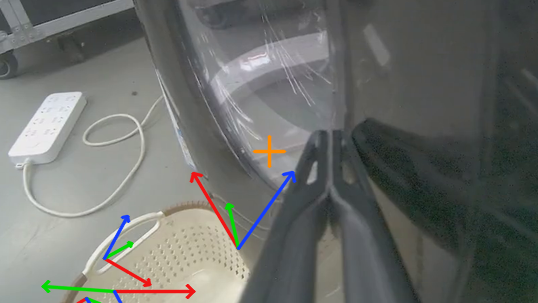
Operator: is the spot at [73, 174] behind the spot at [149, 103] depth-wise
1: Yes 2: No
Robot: 2
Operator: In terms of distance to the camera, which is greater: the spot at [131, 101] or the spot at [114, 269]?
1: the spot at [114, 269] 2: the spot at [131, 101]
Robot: 2
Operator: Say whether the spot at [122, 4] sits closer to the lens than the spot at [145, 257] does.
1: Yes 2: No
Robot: 2
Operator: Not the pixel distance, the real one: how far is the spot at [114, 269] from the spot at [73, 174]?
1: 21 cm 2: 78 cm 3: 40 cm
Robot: 3
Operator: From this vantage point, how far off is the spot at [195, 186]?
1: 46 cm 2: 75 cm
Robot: 2
